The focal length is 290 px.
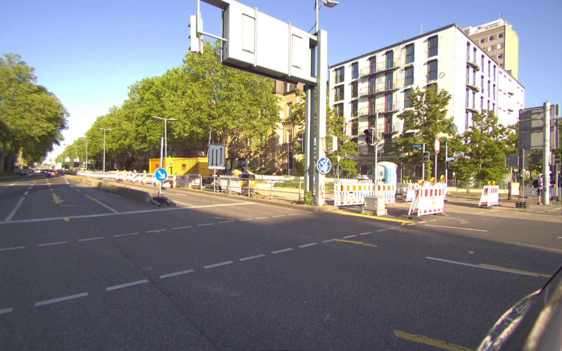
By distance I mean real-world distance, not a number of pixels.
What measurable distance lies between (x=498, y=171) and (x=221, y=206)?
3273cm

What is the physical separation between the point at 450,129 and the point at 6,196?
37245 mm

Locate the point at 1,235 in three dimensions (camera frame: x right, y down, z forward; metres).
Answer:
(-6.55, 1.44, 6.89)

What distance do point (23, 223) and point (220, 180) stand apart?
35.1ft

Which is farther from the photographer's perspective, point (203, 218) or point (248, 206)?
point (248, 206)

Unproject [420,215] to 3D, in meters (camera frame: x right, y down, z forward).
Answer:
(4.79, 1.38, 9.72)

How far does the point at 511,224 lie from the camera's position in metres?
8.66

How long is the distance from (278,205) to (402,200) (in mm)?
8275

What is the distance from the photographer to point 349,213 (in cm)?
1030

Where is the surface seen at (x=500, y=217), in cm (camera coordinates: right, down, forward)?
(781, 154, 1016)

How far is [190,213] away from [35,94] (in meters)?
61.2

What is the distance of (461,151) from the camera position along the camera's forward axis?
115 feet

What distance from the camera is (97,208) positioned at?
1175cm

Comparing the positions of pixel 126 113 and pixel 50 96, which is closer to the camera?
pixel 50 96

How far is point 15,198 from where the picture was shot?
619 inches

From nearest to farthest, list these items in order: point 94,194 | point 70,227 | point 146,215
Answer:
point 70,227
point 146,215
point 94,194

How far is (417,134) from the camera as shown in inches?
1168

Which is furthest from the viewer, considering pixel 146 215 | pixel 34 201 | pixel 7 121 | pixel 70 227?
pixel 7 121

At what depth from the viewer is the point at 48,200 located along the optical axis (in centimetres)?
1487

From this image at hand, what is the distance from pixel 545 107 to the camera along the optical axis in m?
18.3

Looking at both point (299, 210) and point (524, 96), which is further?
point (524, 96)

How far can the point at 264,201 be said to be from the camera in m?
13.8

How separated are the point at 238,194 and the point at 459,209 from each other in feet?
35.1
